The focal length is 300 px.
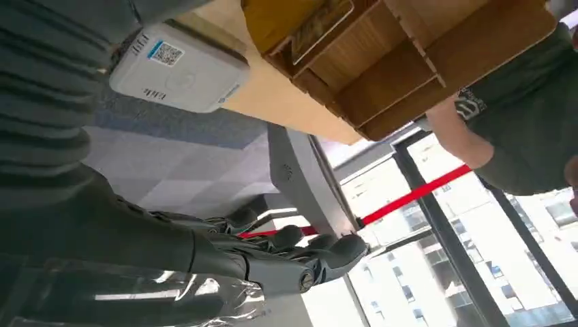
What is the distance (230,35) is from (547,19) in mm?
290

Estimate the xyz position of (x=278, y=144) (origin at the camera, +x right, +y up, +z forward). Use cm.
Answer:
(-5.6, 11.0, 151.0)

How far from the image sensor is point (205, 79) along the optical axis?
11.84 inches

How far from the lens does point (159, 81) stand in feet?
0.92

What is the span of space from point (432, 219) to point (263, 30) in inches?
132.41

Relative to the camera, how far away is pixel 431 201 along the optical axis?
10.454 feet

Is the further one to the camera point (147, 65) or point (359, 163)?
point (359, 163)

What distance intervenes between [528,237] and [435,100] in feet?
10.68

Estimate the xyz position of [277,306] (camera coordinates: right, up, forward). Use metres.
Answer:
(-0.124, -1.433, 2.976)

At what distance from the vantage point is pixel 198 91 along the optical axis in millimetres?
313

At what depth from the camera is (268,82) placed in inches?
15.69

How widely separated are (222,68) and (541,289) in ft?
11.85

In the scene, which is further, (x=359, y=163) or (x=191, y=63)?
(x=359, y=163)

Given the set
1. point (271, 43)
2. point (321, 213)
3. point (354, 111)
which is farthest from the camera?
point (321, 213)

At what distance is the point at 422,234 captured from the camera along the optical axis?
10.863 feet

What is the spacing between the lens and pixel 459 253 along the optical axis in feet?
9.84

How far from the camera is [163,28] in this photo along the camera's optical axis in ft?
0.79

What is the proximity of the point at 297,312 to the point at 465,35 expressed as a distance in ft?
9.90

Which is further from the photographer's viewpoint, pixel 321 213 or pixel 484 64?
pixel 321 213

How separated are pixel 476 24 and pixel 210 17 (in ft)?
0.85

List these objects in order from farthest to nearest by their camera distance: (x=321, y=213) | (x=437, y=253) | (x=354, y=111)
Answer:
(x=437, y=253) → (x=321, y=213) → (x=354, y=111)

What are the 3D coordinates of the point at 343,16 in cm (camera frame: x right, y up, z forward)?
(3.4, 9.5, 18.6)

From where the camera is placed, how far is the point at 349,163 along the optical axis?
3364 millimetres
